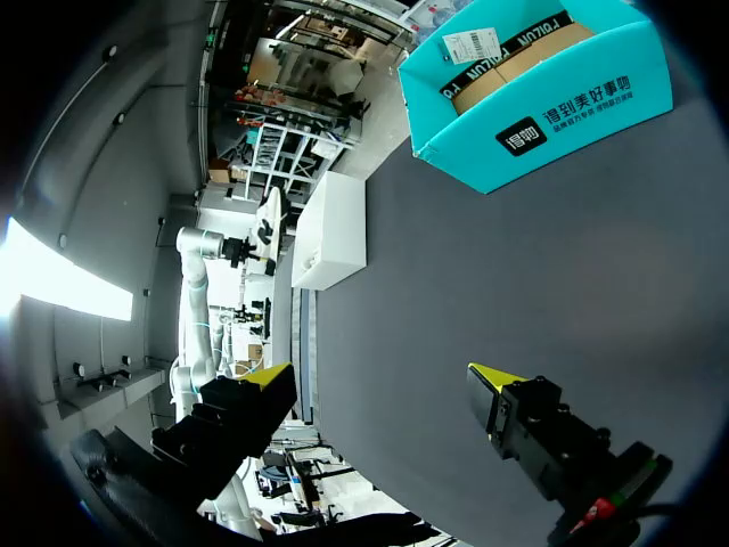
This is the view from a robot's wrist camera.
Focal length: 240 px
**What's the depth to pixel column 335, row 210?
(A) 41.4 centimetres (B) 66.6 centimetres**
(B)

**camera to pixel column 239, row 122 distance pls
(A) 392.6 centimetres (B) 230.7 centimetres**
(B)

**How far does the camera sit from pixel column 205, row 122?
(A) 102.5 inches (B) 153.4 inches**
(A)

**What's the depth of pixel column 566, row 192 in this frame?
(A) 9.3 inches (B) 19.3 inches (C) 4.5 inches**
(A)

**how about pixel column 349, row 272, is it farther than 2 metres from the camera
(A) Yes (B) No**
(B)

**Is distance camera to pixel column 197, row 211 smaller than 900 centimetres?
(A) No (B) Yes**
(B)

